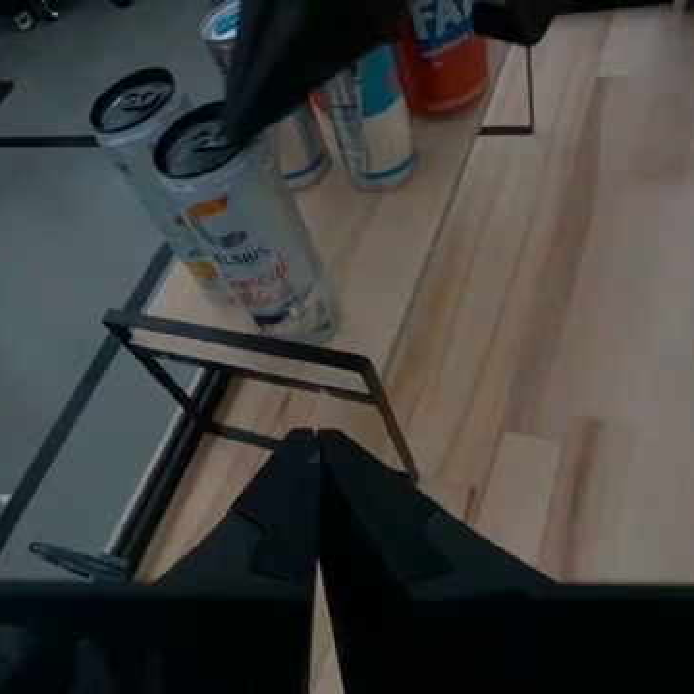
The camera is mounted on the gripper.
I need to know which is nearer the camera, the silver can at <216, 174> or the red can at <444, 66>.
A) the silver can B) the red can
A) the silver can
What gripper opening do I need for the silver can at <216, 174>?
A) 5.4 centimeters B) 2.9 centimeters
A) 5.4 centimeters
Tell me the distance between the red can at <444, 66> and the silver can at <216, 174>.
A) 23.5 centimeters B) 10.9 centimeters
A) 23.5 centimeters
